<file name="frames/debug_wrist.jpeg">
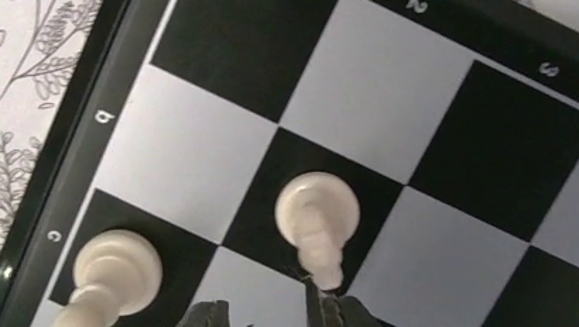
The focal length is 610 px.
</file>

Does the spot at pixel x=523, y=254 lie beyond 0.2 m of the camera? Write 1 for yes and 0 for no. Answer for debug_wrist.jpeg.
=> 0
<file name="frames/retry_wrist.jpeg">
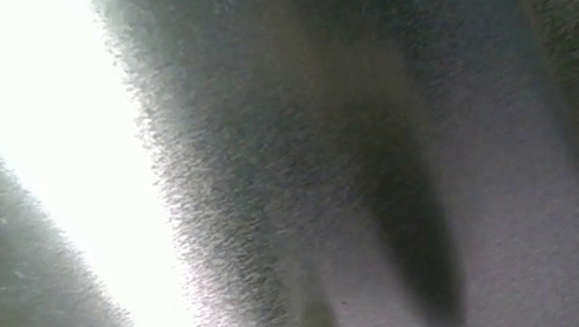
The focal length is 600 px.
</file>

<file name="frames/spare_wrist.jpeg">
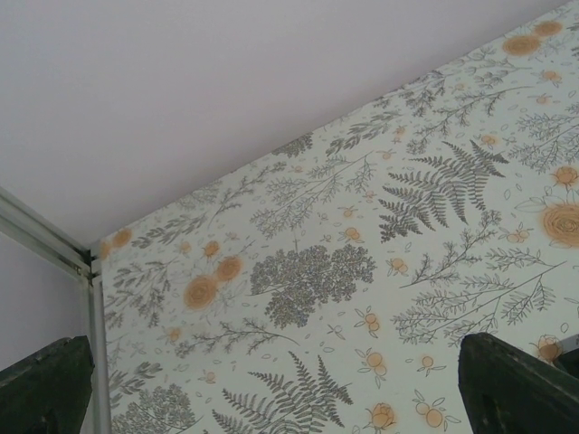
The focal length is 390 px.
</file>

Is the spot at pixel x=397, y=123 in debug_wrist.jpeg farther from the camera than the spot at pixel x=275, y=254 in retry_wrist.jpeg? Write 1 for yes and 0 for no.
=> 1
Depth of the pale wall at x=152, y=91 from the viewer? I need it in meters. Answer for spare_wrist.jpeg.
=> 0.422
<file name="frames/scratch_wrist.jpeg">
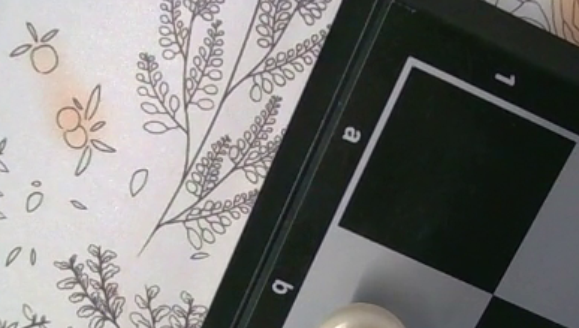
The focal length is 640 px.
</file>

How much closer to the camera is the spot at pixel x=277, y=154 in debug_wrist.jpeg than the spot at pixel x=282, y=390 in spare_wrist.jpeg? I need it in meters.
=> 0.212
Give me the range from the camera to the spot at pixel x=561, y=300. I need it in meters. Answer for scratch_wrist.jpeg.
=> 0.113
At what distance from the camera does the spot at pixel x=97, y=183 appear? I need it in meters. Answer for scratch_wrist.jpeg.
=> 0.140
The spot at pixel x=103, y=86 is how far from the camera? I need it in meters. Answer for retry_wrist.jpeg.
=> 0.097
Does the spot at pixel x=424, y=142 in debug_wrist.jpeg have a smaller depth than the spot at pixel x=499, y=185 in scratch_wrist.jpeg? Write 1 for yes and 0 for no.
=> 0
